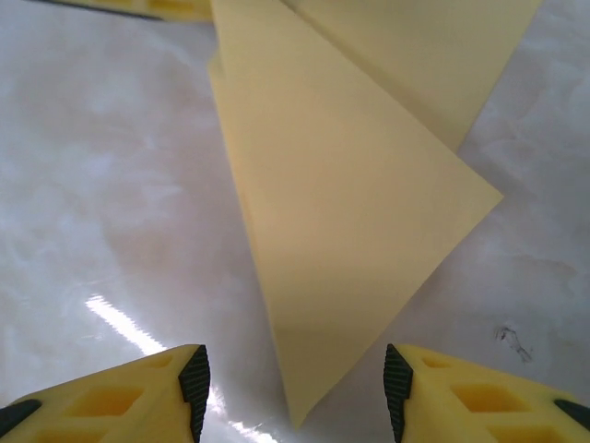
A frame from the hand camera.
Input: Horizontal alignment with the yellow paper at (350, 204) requires moving which way, left or right?
Output: Right, no doubt.
Input: How far ahead along the tool axis is the yellow paper at (350, 204) from the TCP?
Output: About 4.7 cm.
Input: In the wrist image, what vertical offset does the yellow paper at (350, 204) have from the end effector's pointing axis?
Output: Go 2.5 cm up.
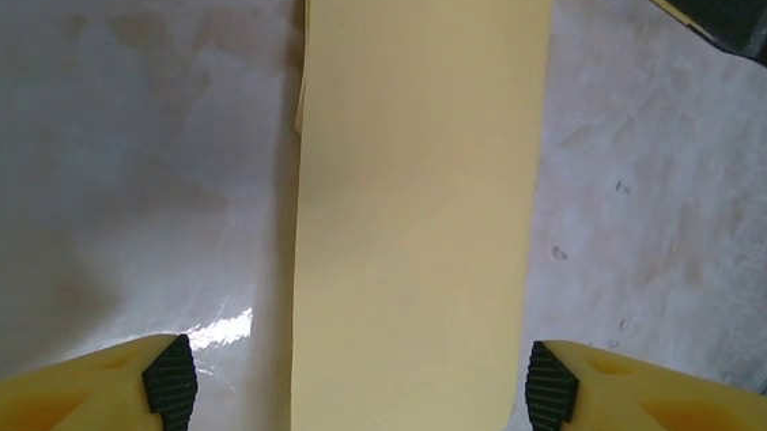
Input: Horizontal alignment with the paper at (414, 178) requires moving which way, left or right?
Output: Right, no doubt.
Input: How far ahead along the tool axis is the paper at (414, 178) from the TCP?
Output: About 6.6 cm.
Input: In the wrist image, what vertical offset does the paper at (414, 178) have from the end effector's pointing axis?
Output: Go 0.3 cm up.
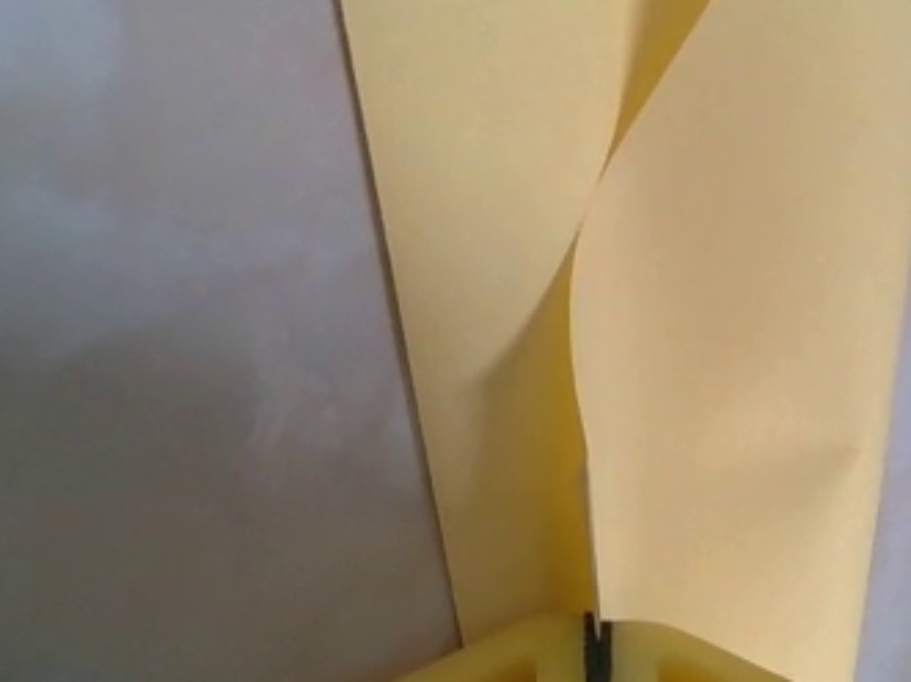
Input: How far ahead along the tool axis is the paper plane at (639, 163) from the TCP?
Output: About 2.3 cm.
Input: In the wrist image, what vertical offset does the paper plane at (639, 163) have from the end effector's pointing axis?
Output: Go 3.9 cm up.
